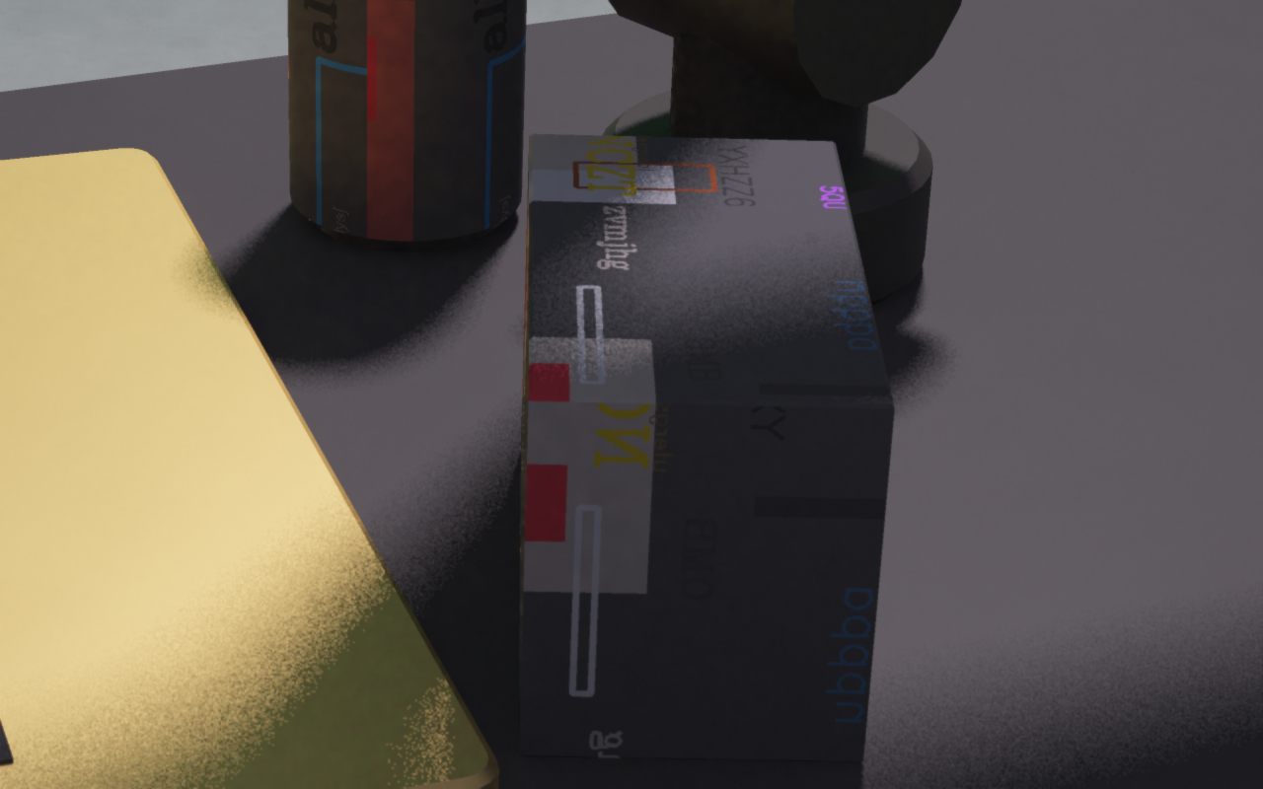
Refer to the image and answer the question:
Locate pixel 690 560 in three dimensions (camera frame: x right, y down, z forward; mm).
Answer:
(12, 33, 609)

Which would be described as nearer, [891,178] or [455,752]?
[455,752]

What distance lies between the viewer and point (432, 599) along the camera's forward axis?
684mm

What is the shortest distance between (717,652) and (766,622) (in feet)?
0.038

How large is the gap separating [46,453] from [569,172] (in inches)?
5.41

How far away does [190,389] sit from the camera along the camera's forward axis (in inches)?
29.20

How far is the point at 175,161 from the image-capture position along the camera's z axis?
0.893 metres

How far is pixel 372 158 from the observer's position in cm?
82.6

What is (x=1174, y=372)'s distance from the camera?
79.7cm

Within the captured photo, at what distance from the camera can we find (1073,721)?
0.650 metres

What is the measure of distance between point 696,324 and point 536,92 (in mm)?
340

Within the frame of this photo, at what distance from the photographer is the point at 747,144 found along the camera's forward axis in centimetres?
70.7

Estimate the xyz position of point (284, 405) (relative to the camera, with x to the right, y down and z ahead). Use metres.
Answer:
(-0.082, 0.003, 0.736)

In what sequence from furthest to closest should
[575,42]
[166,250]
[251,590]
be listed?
[575,42] > [166,250] > [251,590]

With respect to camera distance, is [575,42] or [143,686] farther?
[575,42]

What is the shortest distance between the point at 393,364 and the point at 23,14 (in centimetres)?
280.2

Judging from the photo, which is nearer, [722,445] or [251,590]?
[722,445]

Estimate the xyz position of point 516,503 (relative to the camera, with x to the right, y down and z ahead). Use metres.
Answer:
(-0.027, 0.025, 0.723)

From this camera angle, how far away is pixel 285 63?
964 mm

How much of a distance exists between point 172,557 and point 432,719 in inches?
3.33

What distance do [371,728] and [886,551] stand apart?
148 mm

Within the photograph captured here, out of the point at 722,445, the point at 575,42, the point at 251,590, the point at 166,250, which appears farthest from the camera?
the point at 575,42

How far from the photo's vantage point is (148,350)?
0.759 meters
